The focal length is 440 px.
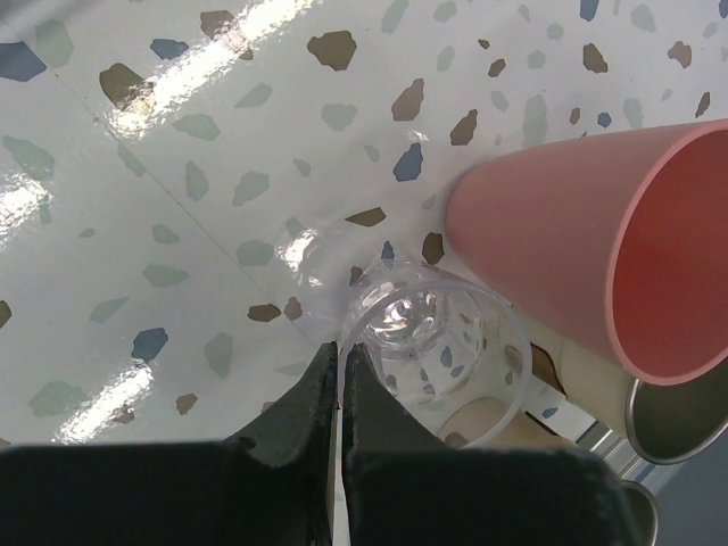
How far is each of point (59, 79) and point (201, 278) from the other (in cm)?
8.2

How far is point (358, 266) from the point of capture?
0.668 ft

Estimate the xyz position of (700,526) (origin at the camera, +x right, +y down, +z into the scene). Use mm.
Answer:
(279, 212, 373)

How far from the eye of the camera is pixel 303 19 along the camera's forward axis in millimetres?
169

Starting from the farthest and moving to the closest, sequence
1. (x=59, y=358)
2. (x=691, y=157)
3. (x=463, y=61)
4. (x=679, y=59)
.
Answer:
1. (x=679, y=59)
2. (x=463, y=61)
3. (x=59, y=358)
4. (x=691, y=157)

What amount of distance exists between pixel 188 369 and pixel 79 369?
0.040 metres

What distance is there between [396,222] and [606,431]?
8.64 inches

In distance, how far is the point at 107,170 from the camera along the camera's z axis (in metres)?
0.158

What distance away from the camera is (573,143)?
0.152 metres

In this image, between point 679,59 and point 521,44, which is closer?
point 521,44

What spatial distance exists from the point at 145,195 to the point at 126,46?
0.051 meters

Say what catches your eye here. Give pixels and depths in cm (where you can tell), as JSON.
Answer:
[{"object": "clear cup", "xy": [438, 360]}, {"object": "red-pink cup", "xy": [592, 239], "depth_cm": 12.0}]

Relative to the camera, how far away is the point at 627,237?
181 millimetres

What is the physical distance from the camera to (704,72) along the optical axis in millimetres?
252

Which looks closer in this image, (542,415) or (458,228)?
(458,228)

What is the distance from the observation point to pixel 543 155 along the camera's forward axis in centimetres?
16.1

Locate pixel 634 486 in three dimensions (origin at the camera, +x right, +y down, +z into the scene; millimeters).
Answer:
(112, 89, 187)

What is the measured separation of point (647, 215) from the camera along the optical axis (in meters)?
0.171
